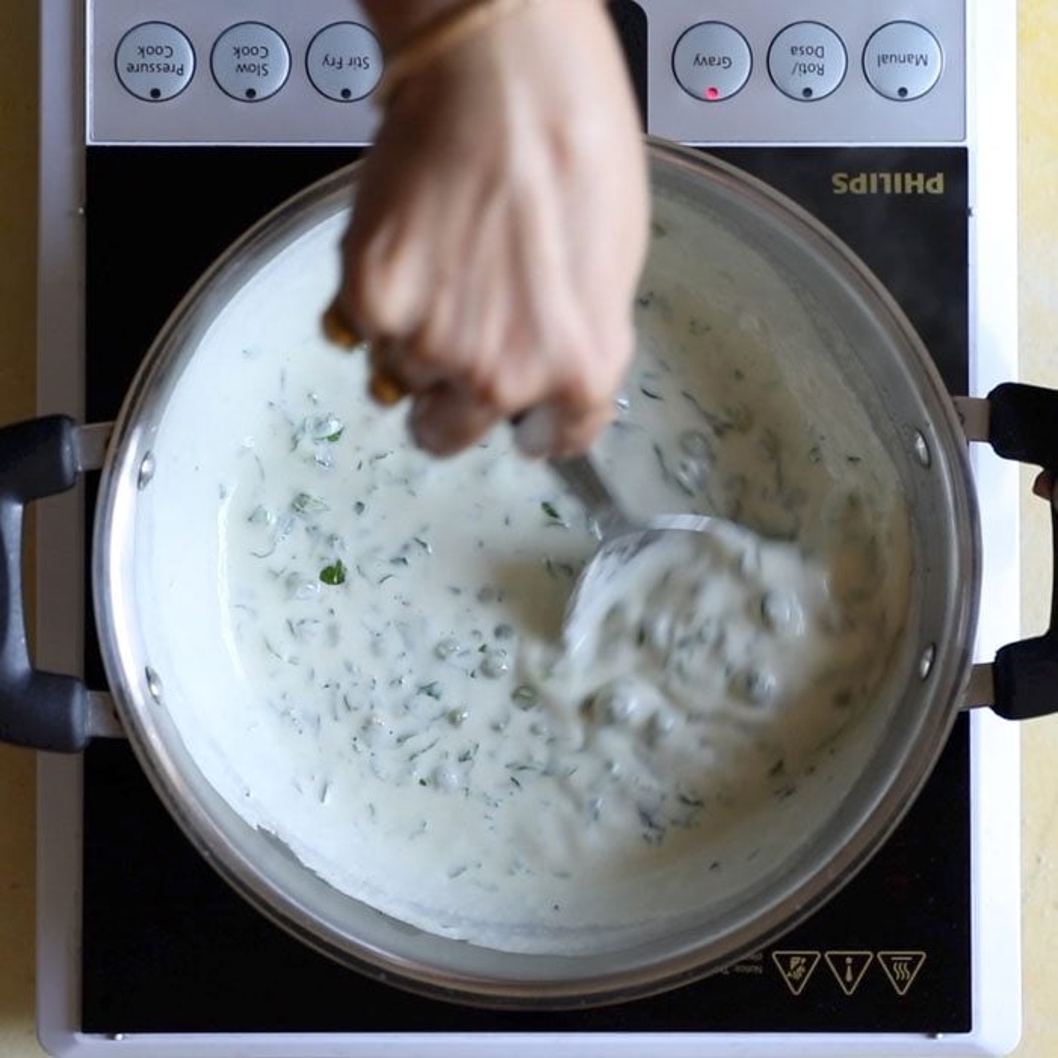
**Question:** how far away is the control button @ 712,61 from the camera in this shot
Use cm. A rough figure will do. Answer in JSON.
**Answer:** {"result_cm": 63}

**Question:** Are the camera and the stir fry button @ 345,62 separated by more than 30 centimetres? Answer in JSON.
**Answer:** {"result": true}

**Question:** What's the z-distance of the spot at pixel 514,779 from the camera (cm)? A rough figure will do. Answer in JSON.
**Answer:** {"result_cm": 66}

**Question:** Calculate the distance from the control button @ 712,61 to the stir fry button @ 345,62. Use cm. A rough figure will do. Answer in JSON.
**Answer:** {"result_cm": 11}

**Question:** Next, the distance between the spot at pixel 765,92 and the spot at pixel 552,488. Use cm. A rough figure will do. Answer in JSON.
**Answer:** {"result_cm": 14}

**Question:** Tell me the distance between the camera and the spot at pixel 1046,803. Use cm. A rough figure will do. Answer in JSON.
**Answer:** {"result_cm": 68}

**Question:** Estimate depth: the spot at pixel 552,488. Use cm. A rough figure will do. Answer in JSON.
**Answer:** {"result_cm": 67}

